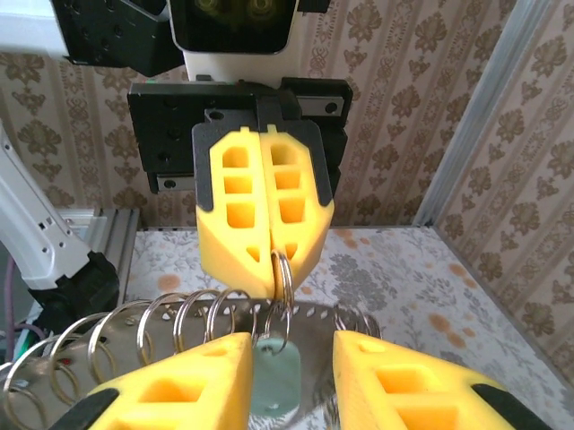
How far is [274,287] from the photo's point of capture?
0.117 m

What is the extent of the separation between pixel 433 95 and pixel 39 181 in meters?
0.827

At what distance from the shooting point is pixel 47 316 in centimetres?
41.0

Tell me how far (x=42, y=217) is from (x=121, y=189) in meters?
0.359

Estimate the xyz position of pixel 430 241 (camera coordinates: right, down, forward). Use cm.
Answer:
(34.5, 6.5, 85.2)

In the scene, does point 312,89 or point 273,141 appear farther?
point 312,89

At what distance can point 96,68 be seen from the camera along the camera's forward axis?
1.910ft

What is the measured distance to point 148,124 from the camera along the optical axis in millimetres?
150

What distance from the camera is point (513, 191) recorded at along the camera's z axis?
2.368ft

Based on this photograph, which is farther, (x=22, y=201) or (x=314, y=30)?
(x=314, y=30)

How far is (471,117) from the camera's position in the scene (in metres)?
0.789

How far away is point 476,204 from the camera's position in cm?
81.5

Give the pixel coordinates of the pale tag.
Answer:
(273, 376)

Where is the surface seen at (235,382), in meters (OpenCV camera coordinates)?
(-0.010, 0.032, 0.067)

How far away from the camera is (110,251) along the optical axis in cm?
64.7

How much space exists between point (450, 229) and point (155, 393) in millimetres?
942

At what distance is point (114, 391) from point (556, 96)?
0.814 meters

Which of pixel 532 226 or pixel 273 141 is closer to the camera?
pixel 273 141
